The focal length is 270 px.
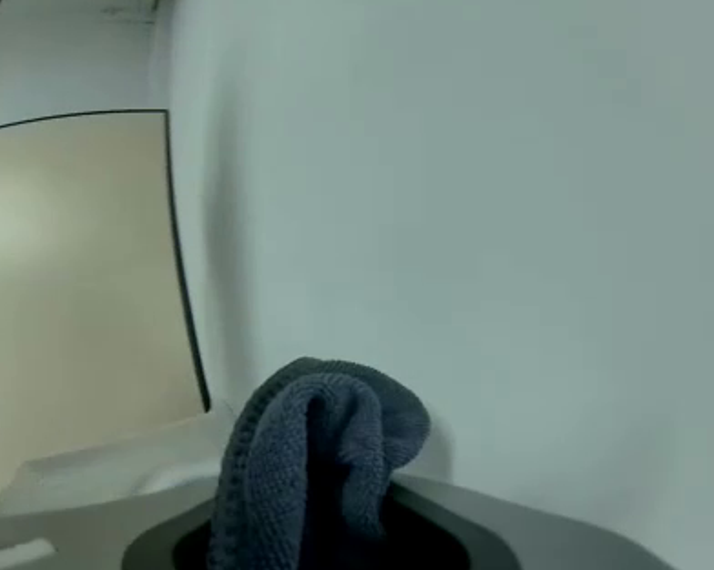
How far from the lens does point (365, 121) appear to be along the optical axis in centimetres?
14.5

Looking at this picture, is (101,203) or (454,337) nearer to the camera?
(454,337)

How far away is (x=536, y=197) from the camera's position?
87 mm

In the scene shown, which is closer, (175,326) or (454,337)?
(454,337)

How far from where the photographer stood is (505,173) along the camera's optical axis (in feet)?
0.310

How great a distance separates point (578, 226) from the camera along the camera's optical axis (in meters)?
0.077

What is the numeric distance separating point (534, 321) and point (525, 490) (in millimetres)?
74

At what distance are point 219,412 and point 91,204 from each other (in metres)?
0.832

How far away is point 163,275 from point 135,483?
674 mm

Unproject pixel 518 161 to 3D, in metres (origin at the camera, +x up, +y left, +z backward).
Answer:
(0.045, -0.057, -0.090)

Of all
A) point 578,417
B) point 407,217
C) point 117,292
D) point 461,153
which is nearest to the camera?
point 578,417

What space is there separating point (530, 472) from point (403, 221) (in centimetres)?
12.6

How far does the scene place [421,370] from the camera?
133mm

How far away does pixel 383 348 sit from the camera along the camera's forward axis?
15.4cm

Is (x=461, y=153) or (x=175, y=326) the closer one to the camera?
(x=461, y=153)

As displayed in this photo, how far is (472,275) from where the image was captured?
10.9 cm

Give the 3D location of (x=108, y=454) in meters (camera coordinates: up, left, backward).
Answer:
(-0.318, 0.492, -0.348)

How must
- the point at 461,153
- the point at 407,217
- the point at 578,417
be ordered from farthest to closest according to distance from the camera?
the point at 407,217, the point at 461,153, the point at 578,417

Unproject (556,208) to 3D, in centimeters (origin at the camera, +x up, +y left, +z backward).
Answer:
(2.7, -6.6, -8.2)

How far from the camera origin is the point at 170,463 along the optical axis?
1.196 feet

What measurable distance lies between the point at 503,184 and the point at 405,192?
1.87 inches

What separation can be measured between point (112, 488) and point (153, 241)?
0.768 metres

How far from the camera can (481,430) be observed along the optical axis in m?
0.107
